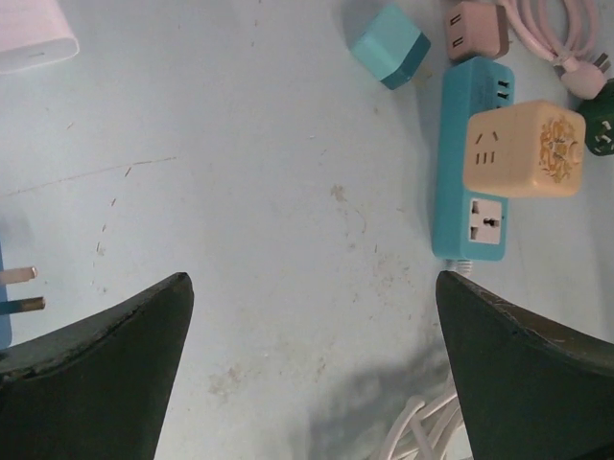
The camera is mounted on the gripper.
What's the distance from my viewpoint to the spot at column 206, row 68 in centimeters? Answer: From the look of it, the spot at column 206, row 68 is 26.1 centimeters from the camera.
Which would the camera see as farther away: the spot at column 23, row 209 or the spot at column 591, row 287? Answer: Between the spot at column 591, row 287 and the spot at column 23, row 209, the one that lies farther from the camera is the spot at column 591, row 287.
depth of the spot at column 443, row 287
Use centimeters. Answer: The spot at column 443, row 287 lies at roughly 13.9 centimeters from the camera.
Let me check the distance from the spot at column 214, row 382 to the spot at column 232, row 208. Use centimeters. Answer: In the real scene, the spot at column 214, row 382 and the spot at column 232, row 208 are separated by 11.1 centimeters, point to point.
At what distance from the camera does the spot at column 223, row 195 appear in centimeters? Answer: The range from the camera to the spot at column 223, row 195 is 26.4 centimeters.
How far into the scene is the spot at column 232, row 208, counting from the camera in centimeters? Answer: The spot at column 232, row 208 has a depth from the camera of 26.7 centimeters.
